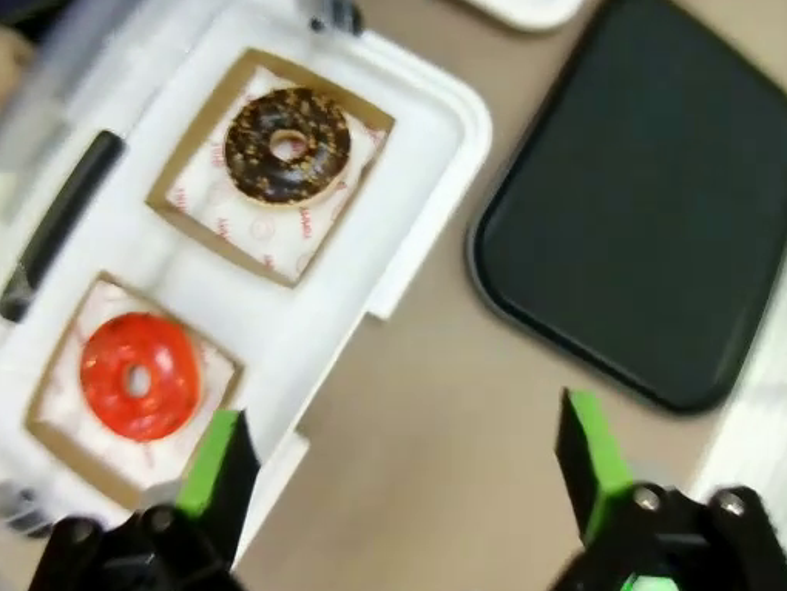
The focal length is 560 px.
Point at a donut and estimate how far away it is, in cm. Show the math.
Pixel: (304, 114)
Edges: (224, 146), (349, 146)
Size in pixels = 349 - 224 = 125 px
Real size ≈ 8.9 cm
Depth = focal length * real size / size in pixels = 560 * 8.9 / 125 = 39.9 cm
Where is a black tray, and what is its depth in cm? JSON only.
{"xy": [630, 238], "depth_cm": 40.9}
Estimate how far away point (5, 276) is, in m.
0.206
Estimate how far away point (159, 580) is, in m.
0.091
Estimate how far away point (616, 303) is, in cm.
40.1
